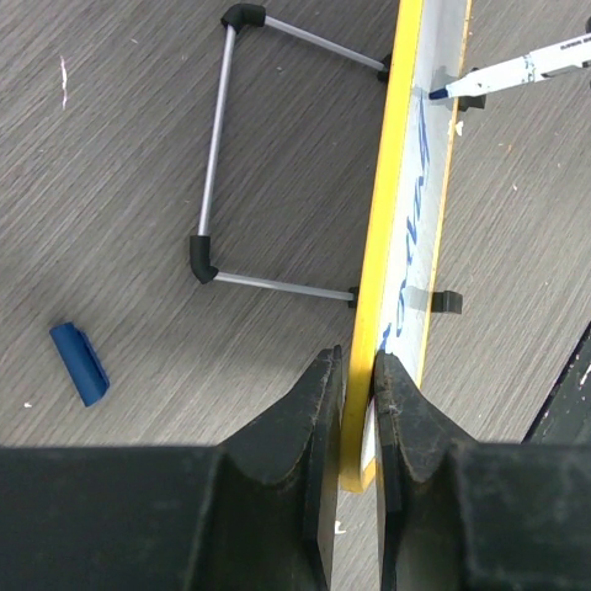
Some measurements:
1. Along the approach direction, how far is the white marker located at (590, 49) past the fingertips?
~8.8 centimeters.
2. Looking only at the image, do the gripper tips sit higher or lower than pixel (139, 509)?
Higher.
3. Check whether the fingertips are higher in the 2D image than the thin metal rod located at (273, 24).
No.
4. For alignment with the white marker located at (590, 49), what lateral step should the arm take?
7.5 centimeters to the right.
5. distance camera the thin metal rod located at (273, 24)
~30.4 centimeters.
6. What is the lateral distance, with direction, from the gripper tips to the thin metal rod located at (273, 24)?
4.9 centimeters to the left.
